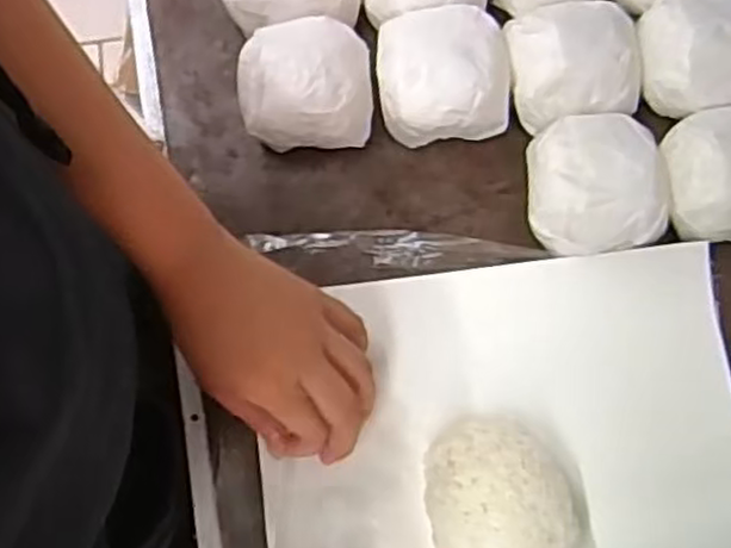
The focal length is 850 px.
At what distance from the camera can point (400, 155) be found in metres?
0.529

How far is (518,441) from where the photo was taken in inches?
17.59

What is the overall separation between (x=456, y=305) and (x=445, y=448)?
89mm

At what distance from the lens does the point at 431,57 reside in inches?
19.40

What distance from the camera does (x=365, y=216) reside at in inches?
20.26

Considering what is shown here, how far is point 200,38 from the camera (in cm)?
54.9

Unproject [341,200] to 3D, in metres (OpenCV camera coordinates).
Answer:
(-0.015, -0.045, 0.521)

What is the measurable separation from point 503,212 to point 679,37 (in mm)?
148

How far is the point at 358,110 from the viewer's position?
0.504m

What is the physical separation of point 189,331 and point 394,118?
0.601 ft

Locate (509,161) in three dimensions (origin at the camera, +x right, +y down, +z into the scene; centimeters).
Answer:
(9.0, -7.0, 52.8)

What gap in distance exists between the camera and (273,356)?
0.420 m

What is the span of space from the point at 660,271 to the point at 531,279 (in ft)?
0.247

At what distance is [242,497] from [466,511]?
0.419 feet

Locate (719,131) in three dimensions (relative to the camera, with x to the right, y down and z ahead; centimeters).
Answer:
(20.2, -8.1, 48.1)

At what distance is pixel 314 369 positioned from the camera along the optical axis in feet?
1.403

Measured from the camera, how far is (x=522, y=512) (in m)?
0.431

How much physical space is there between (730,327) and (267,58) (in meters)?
0.316
